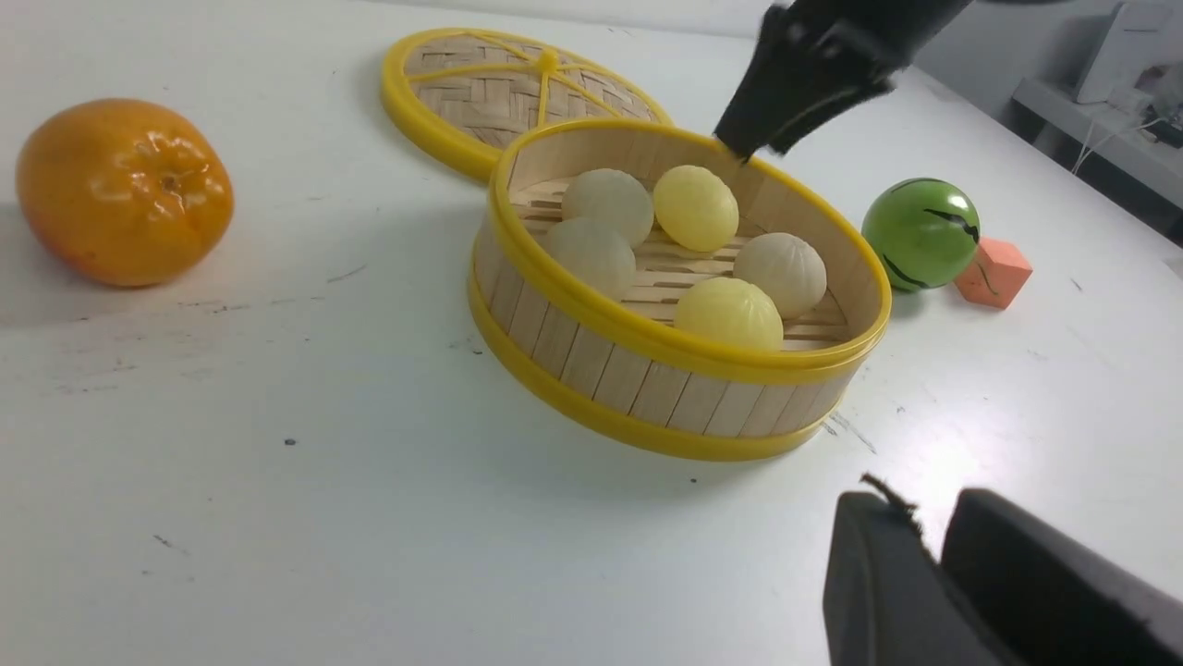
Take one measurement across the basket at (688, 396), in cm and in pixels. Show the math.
Physical span ≈ 19.3 cm
Edges: (487, 212), (854, 373)
Apparent span = √((854 - 487)² + (373 - 212)²) = 401 px
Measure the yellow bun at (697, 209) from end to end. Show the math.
Physical span ≈ 5.6 cm
Edges: (663, 175), (729, 241)
Apparent span = √((729 - 663)² + (241 - 175)²) = 93 px
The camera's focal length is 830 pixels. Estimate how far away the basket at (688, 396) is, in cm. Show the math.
Depth = focal length × physical span / apparent span = 830 × 19.3 / 401 = 39.9 cm
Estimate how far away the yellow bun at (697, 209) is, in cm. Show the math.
Depth = focal length × physical span / apparent span = 830 × 5.6 / 93 = 50.0 cm
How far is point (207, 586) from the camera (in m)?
0.285
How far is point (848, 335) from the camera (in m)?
0.467
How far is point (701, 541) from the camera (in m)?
0.363
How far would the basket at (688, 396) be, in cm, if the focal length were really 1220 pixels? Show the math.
Depth = focal length × physical span / apparent span = 1220 × 19.3 / 401 = 58.7 cm
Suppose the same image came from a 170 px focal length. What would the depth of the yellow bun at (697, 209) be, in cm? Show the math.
Depth = focal length × physical span / apparent span = 170 × 5.6 / 93 = 10.2 cm
